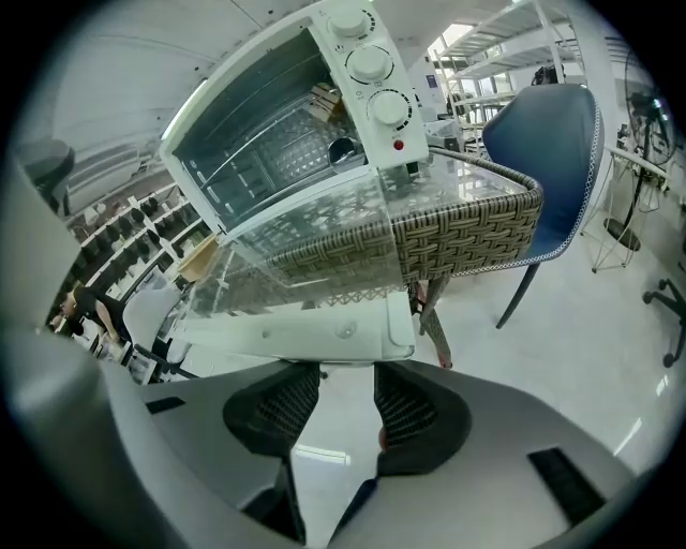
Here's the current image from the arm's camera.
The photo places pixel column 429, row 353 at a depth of 0.58m.
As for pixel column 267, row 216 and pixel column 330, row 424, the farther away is pixel column 330, row 424.
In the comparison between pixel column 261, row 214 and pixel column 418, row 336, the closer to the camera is pixel column 261, row 214.
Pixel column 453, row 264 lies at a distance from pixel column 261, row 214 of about 0.30m.
